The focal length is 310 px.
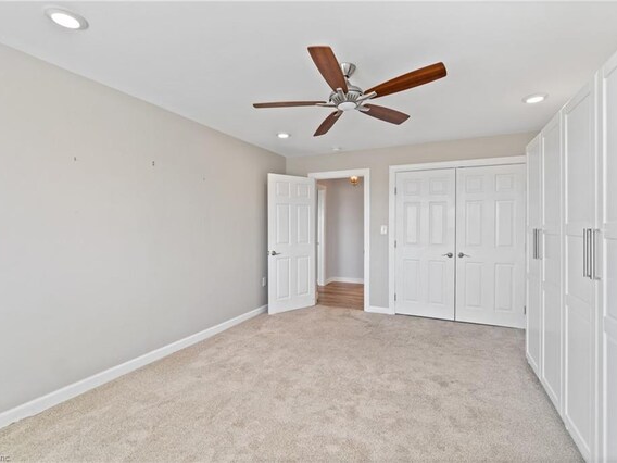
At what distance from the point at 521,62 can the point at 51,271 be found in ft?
11.9

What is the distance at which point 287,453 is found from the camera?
168cm

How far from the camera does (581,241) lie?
5.05 ft

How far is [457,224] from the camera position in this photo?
401 centimetres

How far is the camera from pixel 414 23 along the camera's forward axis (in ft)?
5.64

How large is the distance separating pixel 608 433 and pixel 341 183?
20.1 ft

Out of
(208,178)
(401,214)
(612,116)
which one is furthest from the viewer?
(401,214)

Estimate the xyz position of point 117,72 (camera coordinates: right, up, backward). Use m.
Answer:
(-1.42, 1.19, -2.35)

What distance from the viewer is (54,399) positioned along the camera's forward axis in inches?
87.5

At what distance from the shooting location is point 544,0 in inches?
60.0

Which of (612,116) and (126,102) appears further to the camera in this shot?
(126,102)

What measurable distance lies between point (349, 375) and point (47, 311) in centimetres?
228

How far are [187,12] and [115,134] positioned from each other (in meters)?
1.40

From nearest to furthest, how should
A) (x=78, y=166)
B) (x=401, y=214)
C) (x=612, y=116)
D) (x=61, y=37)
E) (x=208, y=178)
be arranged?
(x=612, y=116), (x=61, y=37), (x=78, y=166), (x=208, y=178), (x=401, y=214)

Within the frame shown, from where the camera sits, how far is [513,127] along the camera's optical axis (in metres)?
3.52

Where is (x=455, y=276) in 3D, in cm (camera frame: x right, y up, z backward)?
(198, -61, -404)

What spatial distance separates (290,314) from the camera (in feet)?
14.4

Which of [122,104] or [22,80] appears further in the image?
[122,104]

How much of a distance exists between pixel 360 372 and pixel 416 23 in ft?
8.39

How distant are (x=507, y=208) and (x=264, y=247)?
329cm

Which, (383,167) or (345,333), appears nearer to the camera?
(345,333)

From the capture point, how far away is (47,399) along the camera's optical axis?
7.17 ft

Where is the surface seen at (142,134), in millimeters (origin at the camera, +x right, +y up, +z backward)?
(-1500, 883, -2847)
